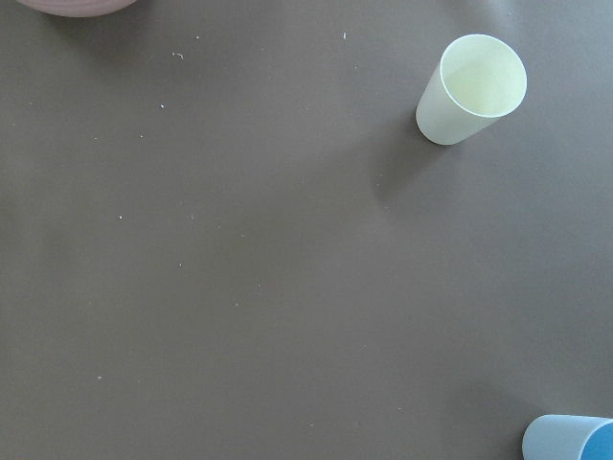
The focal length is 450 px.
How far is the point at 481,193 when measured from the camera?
1.431 ft

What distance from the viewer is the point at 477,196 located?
17.12 inches

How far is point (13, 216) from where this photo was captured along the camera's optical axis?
1.232 ft

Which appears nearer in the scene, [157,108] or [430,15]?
[157,108]

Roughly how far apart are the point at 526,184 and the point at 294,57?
0.263m

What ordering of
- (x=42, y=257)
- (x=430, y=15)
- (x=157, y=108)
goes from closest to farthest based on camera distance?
1. (x=42, y=257)
2. (x=157, y=108)
3. (x=430, y=15)

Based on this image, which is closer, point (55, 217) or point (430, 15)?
point (55, 217)

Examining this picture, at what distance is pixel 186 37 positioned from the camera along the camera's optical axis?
1.413 feet

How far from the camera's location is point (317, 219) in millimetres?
409

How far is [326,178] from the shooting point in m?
0.418

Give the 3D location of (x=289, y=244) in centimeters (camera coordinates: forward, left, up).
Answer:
(40.0, 1.5, -1.1)

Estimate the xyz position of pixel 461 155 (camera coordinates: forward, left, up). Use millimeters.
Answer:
(442, -153, 76)

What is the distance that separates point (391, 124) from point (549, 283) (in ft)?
0.706

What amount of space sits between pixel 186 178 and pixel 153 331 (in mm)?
135

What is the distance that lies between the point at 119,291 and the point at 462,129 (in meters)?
0.328

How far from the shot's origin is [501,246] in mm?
427

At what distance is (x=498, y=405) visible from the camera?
1.294 ft

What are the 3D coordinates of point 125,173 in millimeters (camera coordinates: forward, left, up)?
(395, 160, 52)

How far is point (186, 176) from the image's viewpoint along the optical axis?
40.1 cm

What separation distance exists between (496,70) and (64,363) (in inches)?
17.50

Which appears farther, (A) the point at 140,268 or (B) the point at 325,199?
(B) the point at 325,199

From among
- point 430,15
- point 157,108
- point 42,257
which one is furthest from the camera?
point 430,15

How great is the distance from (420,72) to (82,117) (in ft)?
1.076
